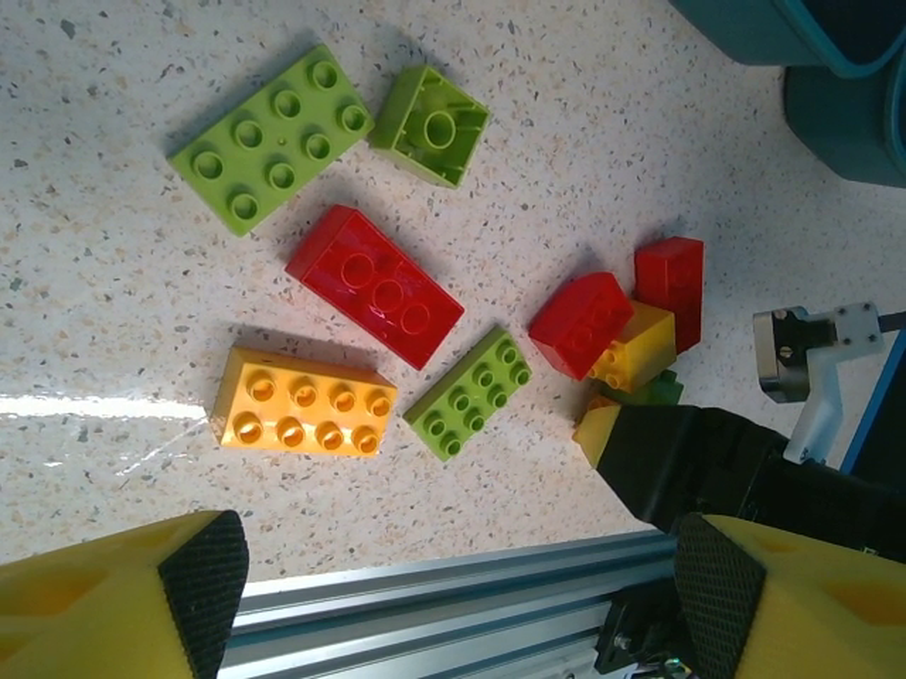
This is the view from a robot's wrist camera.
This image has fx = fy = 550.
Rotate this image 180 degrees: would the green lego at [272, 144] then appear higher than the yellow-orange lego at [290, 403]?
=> no
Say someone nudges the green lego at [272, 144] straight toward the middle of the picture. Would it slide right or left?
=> right
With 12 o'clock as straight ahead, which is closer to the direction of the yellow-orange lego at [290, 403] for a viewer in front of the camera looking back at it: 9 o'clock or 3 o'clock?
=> 3 o'clock
